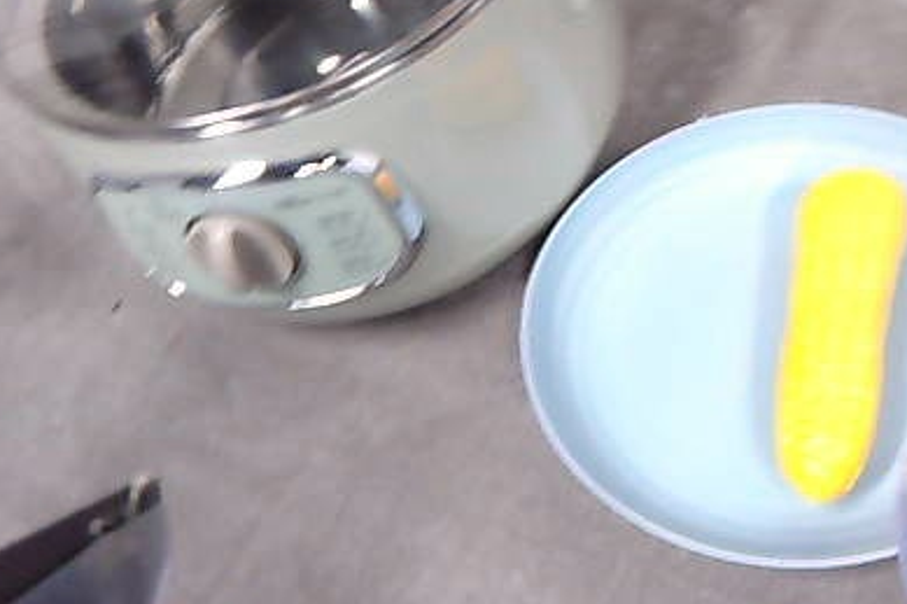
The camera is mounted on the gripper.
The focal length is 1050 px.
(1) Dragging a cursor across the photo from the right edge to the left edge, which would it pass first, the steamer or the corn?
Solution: the corn
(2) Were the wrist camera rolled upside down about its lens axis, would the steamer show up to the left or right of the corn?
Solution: right
